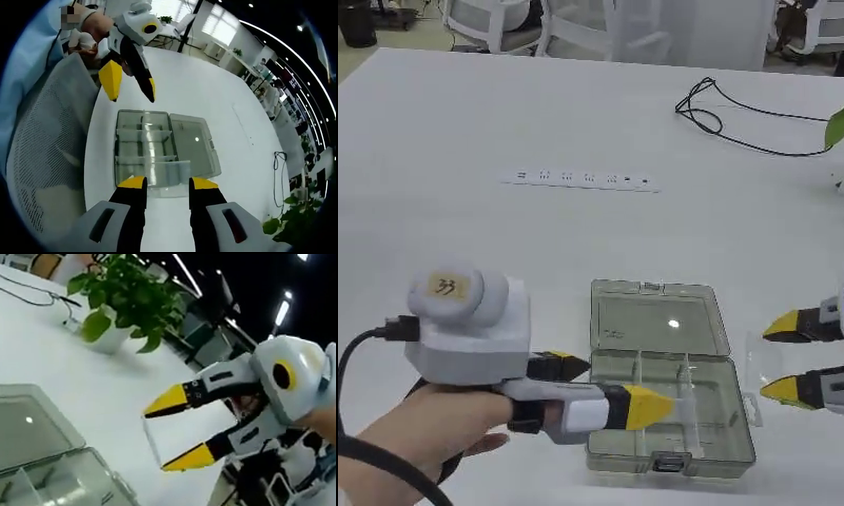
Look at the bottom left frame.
Seen from the camera, of the spot at (70,482) and the spot at (20,351) the further one is the spot at (20,351).
Of the spot at (46,495) and the spot at (83,372), the camera is farther from the spot at (83,372).
From the lens, the spot at (61,294) is about 0.99 metres away.
Looking through the camera, the spot at (154,329) is about 0.66 metres away.
In camera coordinates, the spot at (55,341) has a depth of 0.52 metres.
